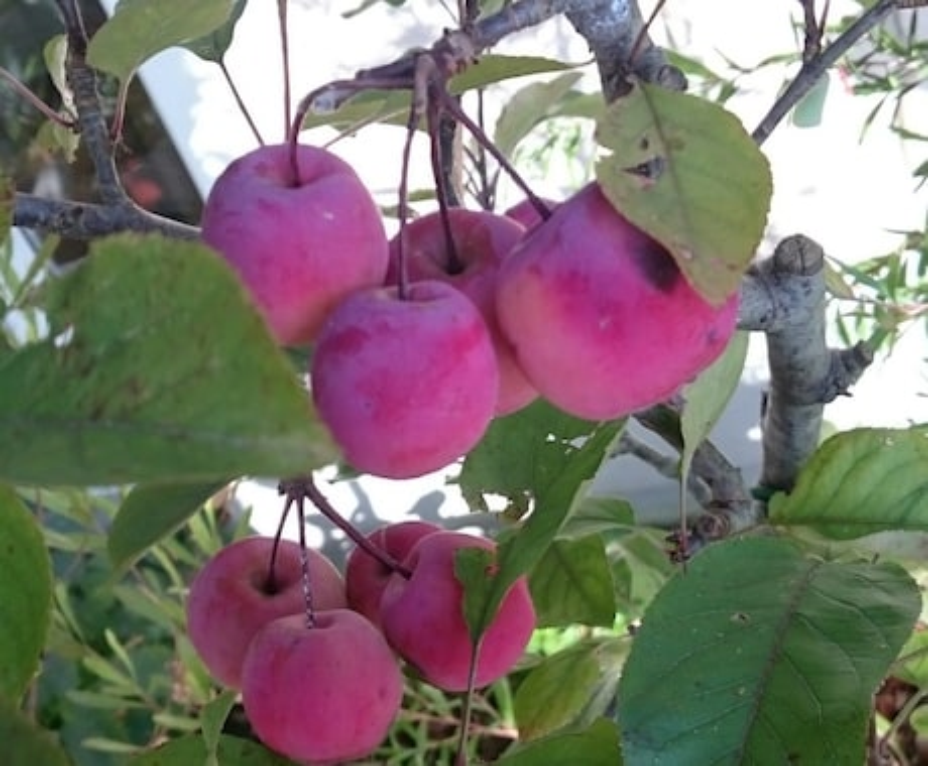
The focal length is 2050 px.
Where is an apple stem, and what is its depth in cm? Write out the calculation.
Location: (442, 184)
Edge pixels: (428, 97), (454, 273)
Size in the image = sqrt((454 - 428)**2 + (273 - 97)**2) = 178 px
Actual size ~ 2.8 cm
Distance from the camera = focal length * actual size / size in the image = 2050 * 2.8 / 178 = 32.2 cm
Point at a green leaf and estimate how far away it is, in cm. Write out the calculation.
Location: (535, 480)
Edge pixels: (471, 633), (565, 416)
Size in the image = sqrt((565 - 471)**2 + (633 - 416)**2) = 236 px
Actual size ~ 5.3 cm
Distance from the camera = focal length * actual size / size in the image = 2050 * 5.3 / 236 = 46.0 cm
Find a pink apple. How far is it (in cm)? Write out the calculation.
Location: (606, 313)
Edge pixels: (519, 244), (688, 379)
Size in the image = sqrt((688 - 519)**2 + (379 - 244)**2) = 216 px
Actual size ~ 3.4 cm
Distance from the camera = focal length * actual size / size in the image = 2050 * 3.4 / 216 = 32.3 cm
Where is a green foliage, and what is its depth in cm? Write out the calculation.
Location: (686, 182)
Edge pixels: (630, 93), (743, 271)
Size in the image = sqrt((743 - 630)**2 + (271 - 93)**2) = 211 px
Actual size ~ 3.4 cm
Distance from the camera = focal length * actual size / size in the image = 2050 * 3.4 / 211 = 33.0 cm
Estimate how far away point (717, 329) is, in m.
0.335
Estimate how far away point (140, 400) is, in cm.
28.4
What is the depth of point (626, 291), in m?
0.324
